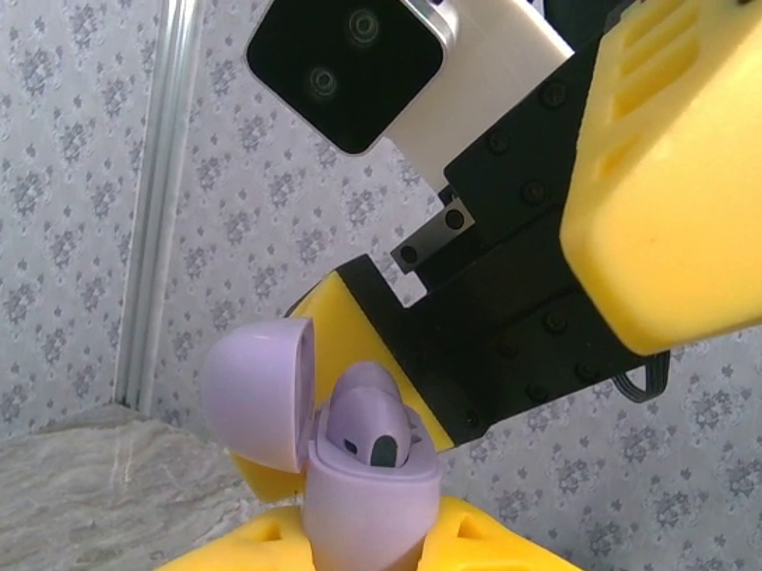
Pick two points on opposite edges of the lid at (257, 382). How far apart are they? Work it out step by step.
Physical size ≈ 2.1 cm
Opposite edges: (257, 322), (257, 462)
Size in pixels = 462 − 322 = 140 px
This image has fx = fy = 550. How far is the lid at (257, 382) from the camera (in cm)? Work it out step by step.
Distance from the camera = focal length × physical size ÷ size in pixels = 550 × 2.1 ÷ 140 = 8.2 cm
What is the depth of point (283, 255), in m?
0.77
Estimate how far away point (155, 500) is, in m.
0.61
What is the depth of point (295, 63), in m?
0.14
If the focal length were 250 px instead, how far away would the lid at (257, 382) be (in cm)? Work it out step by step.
Distance from the camera = focal length × physical size ÷ size in pixels = 250 × 2.1 ÷ 140 = 3.8 cm
